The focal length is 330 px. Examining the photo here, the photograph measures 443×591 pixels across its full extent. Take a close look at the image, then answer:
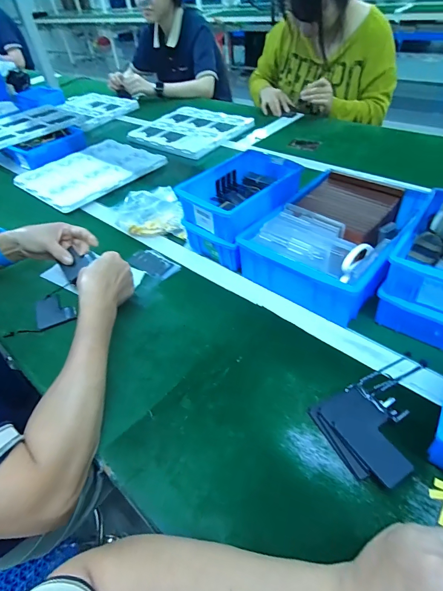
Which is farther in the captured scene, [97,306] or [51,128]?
[51,128]

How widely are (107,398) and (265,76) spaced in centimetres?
136.6

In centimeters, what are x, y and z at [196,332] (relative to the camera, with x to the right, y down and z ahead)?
(-3.7, 5.5, 50.1)

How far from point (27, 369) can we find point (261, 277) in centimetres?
37.8

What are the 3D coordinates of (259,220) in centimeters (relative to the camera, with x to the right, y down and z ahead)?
(6.3, -12.4, 55.5)

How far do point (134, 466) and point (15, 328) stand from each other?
1.058 feet

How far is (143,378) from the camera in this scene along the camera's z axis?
17.53 inches

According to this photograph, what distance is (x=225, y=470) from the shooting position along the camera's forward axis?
0.357m

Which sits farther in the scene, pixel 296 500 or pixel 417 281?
pixel 417 281

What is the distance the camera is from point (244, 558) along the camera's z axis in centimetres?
25.2

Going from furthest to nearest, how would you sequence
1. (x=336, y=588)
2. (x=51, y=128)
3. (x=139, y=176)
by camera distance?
(x=51, y=128) > (x=139, y=176) > (x=336, y=588)

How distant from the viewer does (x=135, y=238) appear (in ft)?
2.290

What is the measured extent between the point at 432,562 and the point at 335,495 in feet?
0.482

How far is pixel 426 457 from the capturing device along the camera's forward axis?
34.6cm

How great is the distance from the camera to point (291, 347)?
465 millimetres

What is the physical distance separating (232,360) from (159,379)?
100 millimetres

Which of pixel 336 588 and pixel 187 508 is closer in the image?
pixel 336 588

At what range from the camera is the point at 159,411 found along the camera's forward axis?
412mm

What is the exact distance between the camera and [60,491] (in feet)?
1.079

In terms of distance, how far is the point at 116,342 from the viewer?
0.494 metres

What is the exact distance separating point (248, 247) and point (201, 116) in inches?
34.51

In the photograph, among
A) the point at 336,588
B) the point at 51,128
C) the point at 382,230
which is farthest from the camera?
the point at 51,128

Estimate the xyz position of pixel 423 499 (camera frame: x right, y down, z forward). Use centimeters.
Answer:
(19.5, 19.8, 32.4)
